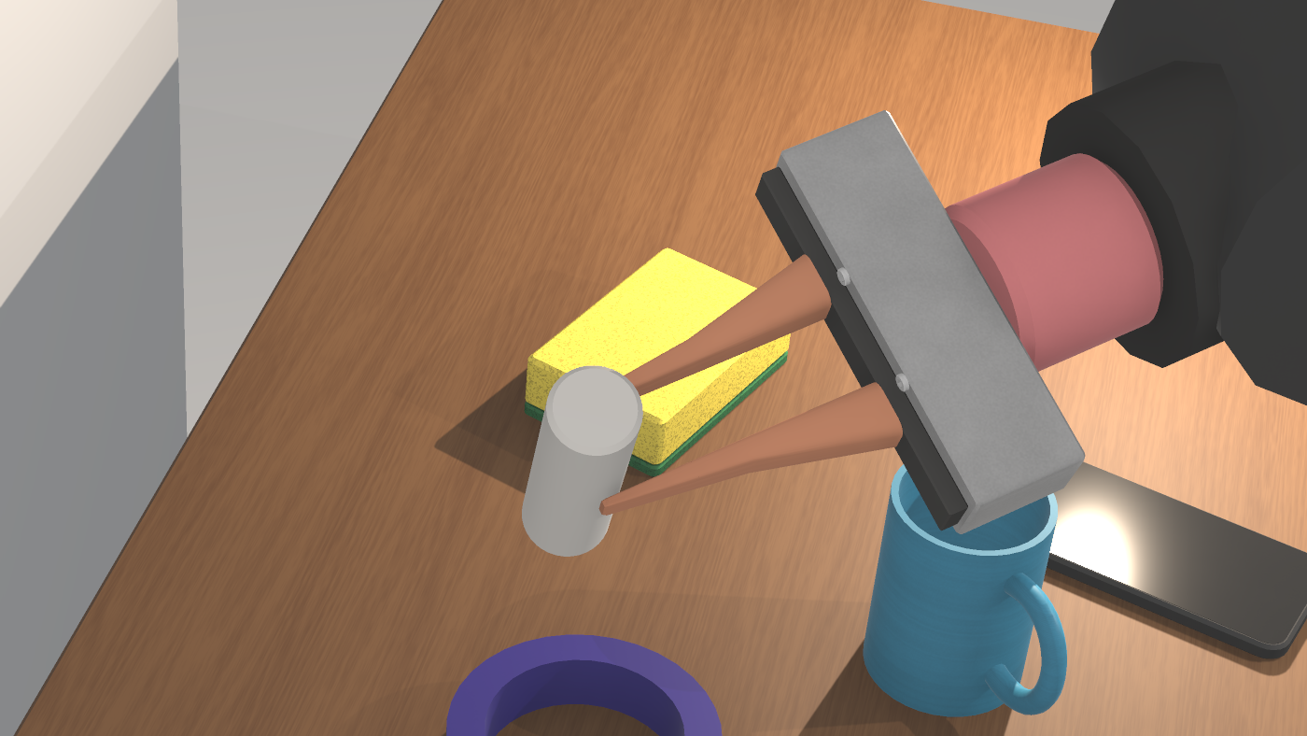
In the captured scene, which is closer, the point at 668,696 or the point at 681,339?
the point at 668,696

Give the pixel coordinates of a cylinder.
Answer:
[580, 459]

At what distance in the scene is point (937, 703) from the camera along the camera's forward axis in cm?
113.4

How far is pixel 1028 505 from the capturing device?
44.64 inches

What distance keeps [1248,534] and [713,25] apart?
18.24 inches

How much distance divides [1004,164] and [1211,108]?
26.80 inches

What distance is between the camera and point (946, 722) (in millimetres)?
1135

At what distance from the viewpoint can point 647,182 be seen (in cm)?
142.0

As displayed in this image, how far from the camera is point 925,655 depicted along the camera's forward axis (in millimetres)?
1121

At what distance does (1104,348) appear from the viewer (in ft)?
4.401

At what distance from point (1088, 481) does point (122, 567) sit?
1.365 feet

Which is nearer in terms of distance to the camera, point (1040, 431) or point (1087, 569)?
point (1040, 431)

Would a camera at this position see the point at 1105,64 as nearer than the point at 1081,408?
Yes

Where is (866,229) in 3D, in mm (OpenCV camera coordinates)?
(58, -38, 780)

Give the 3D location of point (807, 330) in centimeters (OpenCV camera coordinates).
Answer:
(7.2, -1.8, 133.4)

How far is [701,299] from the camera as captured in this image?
1291mm

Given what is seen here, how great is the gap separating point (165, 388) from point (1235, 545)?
84.4cm

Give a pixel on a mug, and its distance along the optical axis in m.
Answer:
(963, 610), 1.103 m

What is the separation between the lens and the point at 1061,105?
150.9cm
